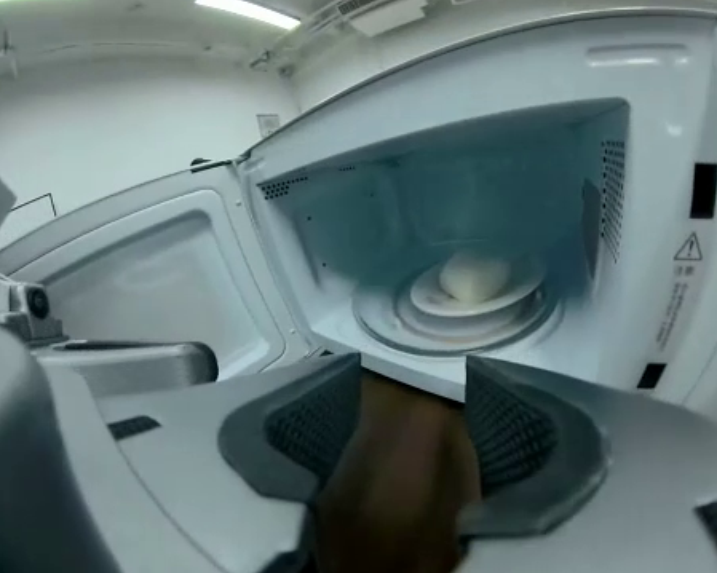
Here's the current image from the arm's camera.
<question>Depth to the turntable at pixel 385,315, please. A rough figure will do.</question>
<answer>About 29 centimeters</answer>
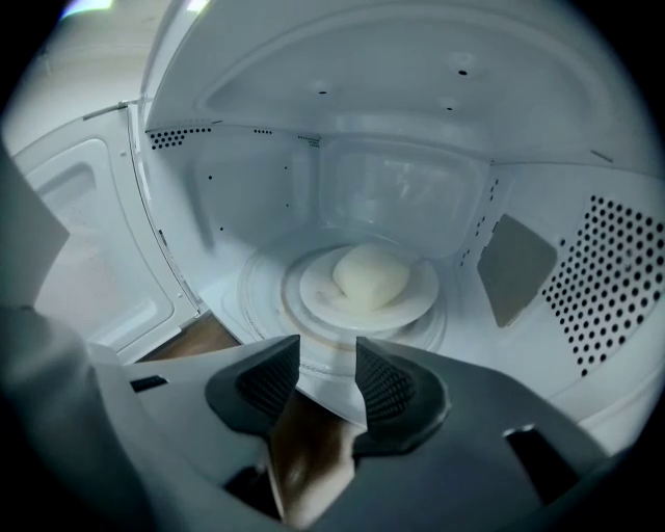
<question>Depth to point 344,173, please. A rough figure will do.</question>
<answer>About 27 centimeters</answer>
